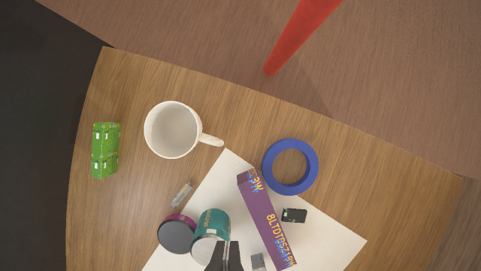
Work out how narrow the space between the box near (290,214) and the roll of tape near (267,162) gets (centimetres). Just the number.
3
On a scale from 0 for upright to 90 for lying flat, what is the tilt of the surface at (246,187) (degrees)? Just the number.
89
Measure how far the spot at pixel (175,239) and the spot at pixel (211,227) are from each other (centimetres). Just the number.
12
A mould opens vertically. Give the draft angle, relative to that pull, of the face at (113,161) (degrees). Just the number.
0
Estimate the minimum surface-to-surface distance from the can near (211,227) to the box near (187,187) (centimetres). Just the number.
5
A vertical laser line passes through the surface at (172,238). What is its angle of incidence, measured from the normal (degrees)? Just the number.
0
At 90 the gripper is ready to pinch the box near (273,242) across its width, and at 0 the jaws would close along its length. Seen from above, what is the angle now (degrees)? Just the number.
67
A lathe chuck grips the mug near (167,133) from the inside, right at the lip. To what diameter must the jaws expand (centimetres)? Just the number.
9
